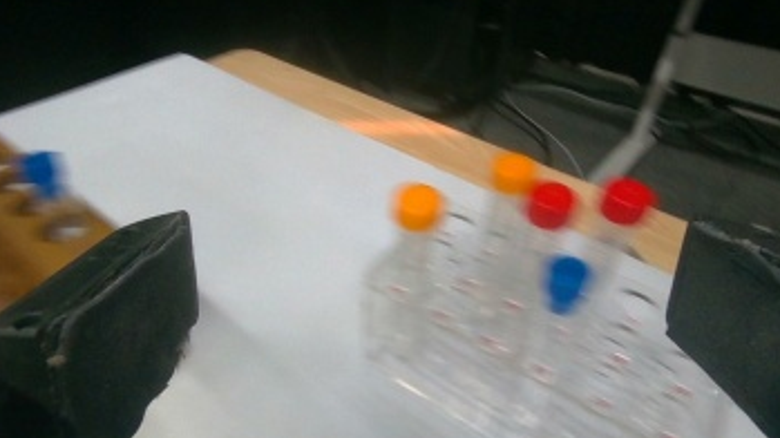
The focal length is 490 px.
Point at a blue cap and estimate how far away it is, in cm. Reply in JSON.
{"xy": [568, 271], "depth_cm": 18.0}
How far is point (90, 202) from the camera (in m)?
0.39
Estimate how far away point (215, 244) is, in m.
0.36
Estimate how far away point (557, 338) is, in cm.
21.2
